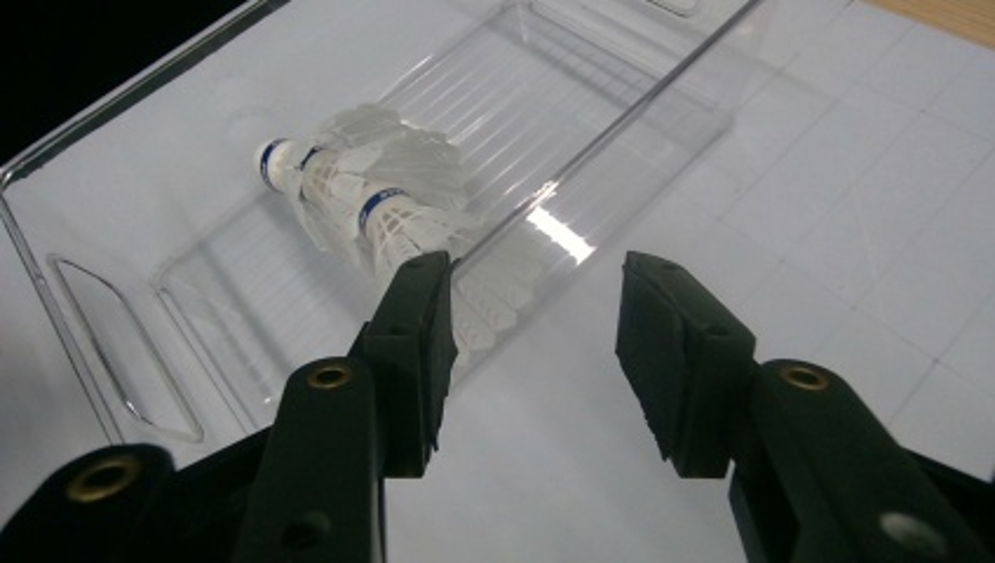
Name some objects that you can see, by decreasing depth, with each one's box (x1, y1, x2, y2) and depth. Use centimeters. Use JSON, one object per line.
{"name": "clear plastic bin", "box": [0, 0, 763, 462], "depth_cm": 24.2}
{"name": "white shuttlecock", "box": [256, 138, 368, 270], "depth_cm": 19.3}
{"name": "white shuttlecock", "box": [359, 183, 481, 286], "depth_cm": 17.3}

